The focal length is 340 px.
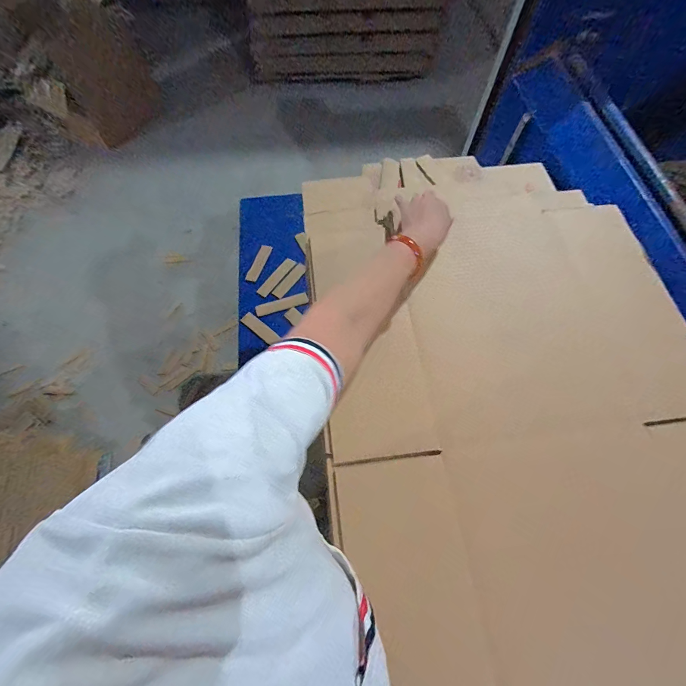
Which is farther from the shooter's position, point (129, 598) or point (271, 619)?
point (271, 619)

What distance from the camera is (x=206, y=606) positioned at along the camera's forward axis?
15.5 cm

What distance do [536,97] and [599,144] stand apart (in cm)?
19.7

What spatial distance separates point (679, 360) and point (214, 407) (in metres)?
0.611

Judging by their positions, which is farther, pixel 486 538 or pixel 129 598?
pixel 486 538

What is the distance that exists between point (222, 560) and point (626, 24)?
1.164 metres

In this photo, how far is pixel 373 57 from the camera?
6.883 feet

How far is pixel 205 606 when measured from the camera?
0.508 ft

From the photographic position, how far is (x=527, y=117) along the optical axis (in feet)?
2.576

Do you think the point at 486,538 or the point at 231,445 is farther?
the point at 486,538

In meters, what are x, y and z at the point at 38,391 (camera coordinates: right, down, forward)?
(-1.486, 0.235, 1.640)

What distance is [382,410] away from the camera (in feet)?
1.501

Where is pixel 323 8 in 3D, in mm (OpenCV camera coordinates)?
(-106, -1850, 1855)

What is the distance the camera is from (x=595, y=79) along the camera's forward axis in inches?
30.69

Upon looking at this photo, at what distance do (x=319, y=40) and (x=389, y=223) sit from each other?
213.8cm

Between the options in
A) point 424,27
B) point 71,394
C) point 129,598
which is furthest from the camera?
point 424,27

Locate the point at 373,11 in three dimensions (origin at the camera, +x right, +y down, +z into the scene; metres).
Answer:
(0.173, -1.887, 1.910)

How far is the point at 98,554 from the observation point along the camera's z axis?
14.8cm

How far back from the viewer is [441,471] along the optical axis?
43.9 centimetres

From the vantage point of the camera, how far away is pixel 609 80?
79.7 centimetres

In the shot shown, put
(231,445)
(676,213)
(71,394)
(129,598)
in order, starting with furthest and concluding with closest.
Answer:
(71,394) > (676,213) > (231,445) > (129,598)

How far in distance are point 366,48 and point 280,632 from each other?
274.7 centimetres

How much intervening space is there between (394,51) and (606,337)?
2432 mm
